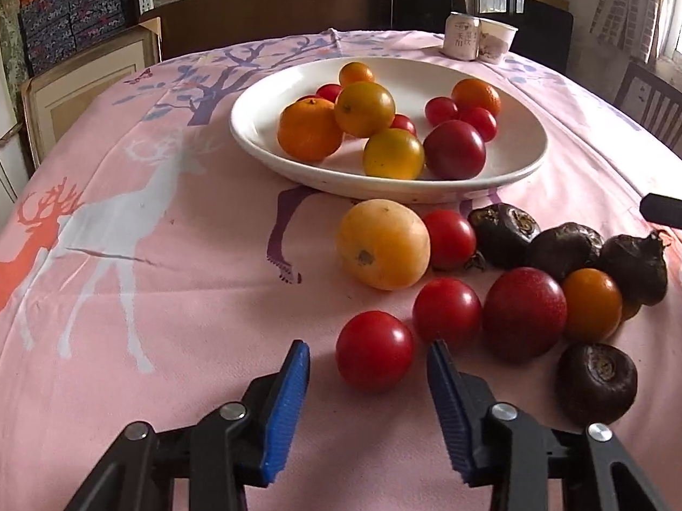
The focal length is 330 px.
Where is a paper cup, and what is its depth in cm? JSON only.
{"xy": [496, 38], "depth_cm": 46.6}
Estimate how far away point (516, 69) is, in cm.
48.4
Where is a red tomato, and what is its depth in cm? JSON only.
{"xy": [375, 351], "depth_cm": 11.4}
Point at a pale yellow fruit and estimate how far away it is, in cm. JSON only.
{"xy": [383, 243], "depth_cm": 13.7}
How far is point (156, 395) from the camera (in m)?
0.112
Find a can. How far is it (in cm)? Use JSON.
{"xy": [461, 35], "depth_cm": 46.8}
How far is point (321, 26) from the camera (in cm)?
100.0
